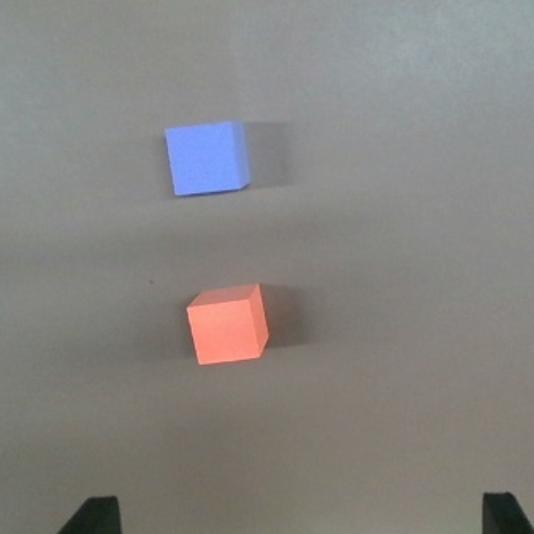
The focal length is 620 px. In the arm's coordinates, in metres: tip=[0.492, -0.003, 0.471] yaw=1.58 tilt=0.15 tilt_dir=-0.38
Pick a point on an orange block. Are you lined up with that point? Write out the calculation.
Orange block: at (224, 317)
Where the gripper would land: (354, 222)
Error right in the image ≈ -0.124 m
Error up in the image ≈ -0.083 m
Image right, in the arm's axes = (cos(yaw), sin(yaw)) = (cos(1.58), sin(1.58)) = (-0.009, 1.000)
Image up, in the arm's axes = (-sin(yaw), cos(yaw)) = (-1.000, -0.009)
Move = error right × image right + error up × image up = -0.124 × (-0.009, 1.000) + (-0.083) × (-1.000, -0.009) = (0.084, -0.123) m
New position = tip + move = (0.492, -0.003) + (0.084, -0.123) = (0.576, -0.126) m
Length of the move = √(0.084² + (-0.123)²) = 0.149 m
Lined up (within 0.02 m)? 0.149 ≥ 0.02, so no
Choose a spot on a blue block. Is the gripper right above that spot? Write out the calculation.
Blue block: at (206, 152)
Where the gripper would land: (354, 222)
Error right in the image ≈ -0.129 m
Error up in the image ≈ 0.074 m
Image right, in the arm's axes = (cos(yaw), sin(yaw)) = (cos(1.58), sin(1.58)) = (-0.009, 1.000)
Image up, in the arm's axes = (-sin(yaw), cos(yaw)) = (-1.000, -0.009)
Move = error right × image right + error up × image up = -0.129 × (-0.009, 1.000) + 0.074 × (-1.000, -0.009) = (-0.073, -0.130) m
New position = tip + move = (0.492, -0.003) + (-0.073, -0.130) = (0.419, -0.133) m
Length of the move = √((-0.073)² + (-0.130)²) = 0.149 m
Lined up (within 0.02 m)? 0.149 ≥ 0.02, so no
